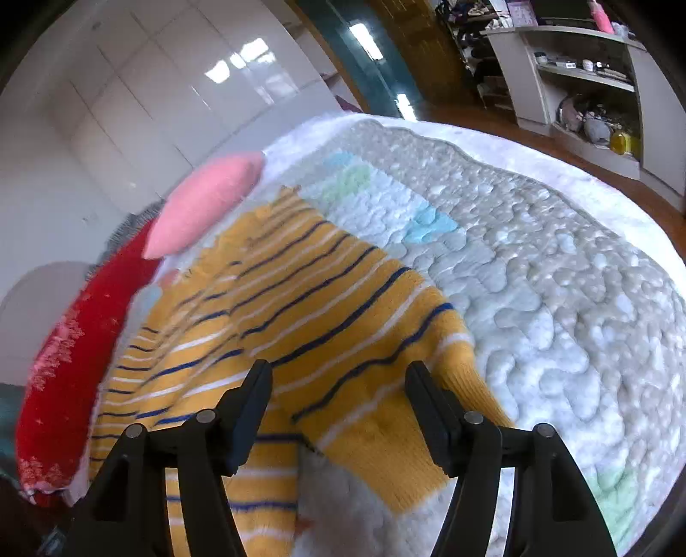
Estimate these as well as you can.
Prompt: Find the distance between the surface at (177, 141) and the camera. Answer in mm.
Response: 1727 millimetres

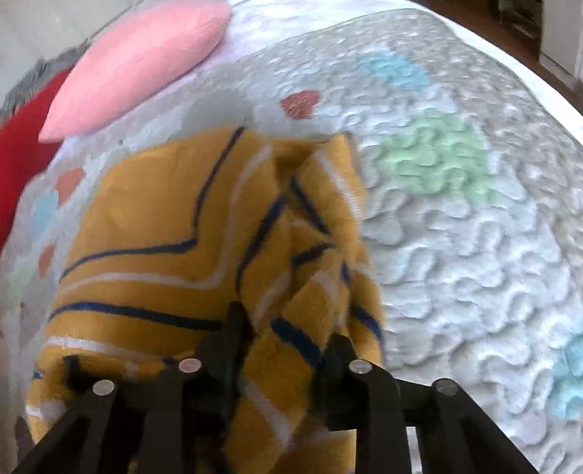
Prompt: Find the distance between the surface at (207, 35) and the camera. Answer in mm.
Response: 405 millimetres

